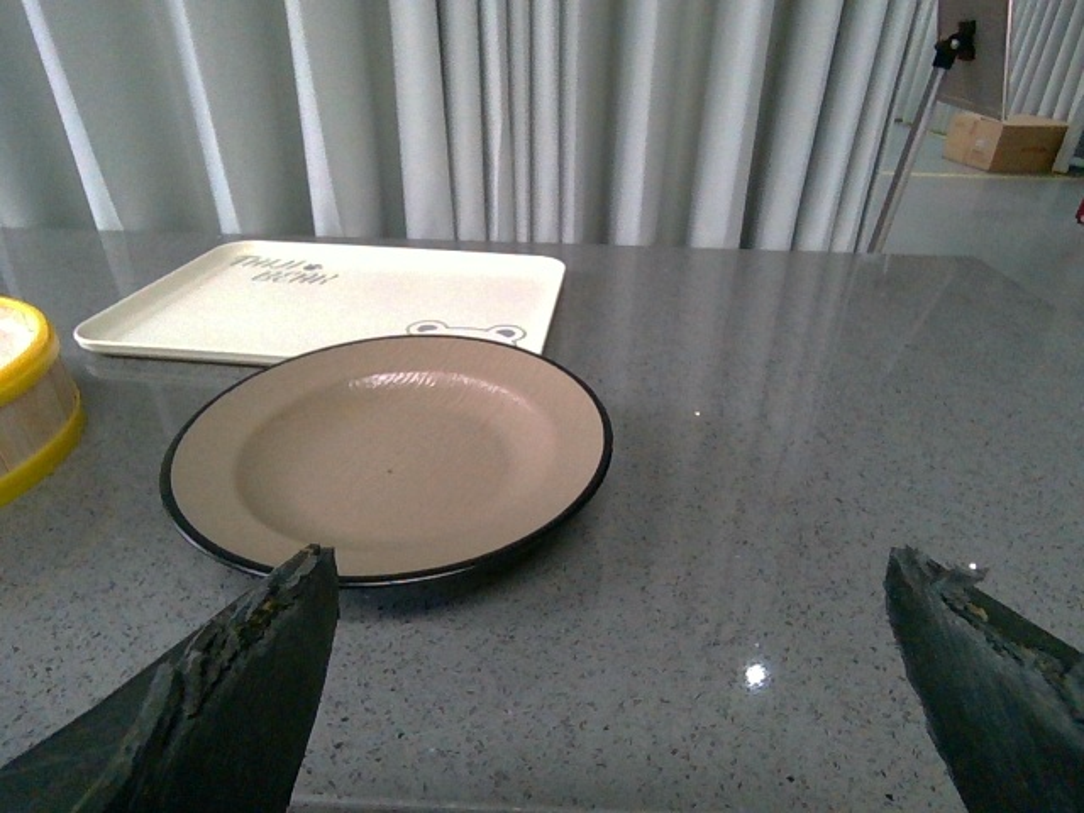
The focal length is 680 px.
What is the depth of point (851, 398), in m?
0.489
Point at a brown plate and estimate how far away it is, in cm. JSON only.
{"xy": [424, 456], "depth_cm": 38.4}
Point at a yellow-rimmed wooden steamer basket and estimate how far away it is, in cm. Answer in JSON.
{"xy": [43, 419], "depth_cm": 38.5}
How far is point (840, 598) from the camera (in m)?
0.319
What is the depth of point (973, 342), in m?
0.580
